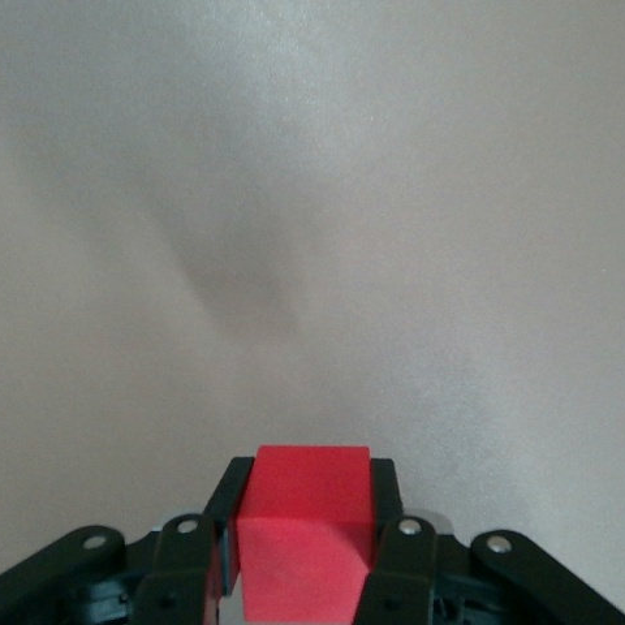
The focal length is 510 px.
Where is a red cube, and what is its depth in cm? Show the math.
Location: (306, 514)
Endpoints: (238, 535), (373, 535)
Span in the image = 373 - 238 = 135 px
Actual span ≈ 3.4 cm
Depth = focal length · actual span / span in the image = 510 · 3.4 / 135 = 12.8 cm
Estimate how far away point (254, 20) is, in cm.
23.8
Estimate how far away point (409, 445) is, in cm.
28.4
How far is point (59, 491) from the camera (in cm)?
28.5
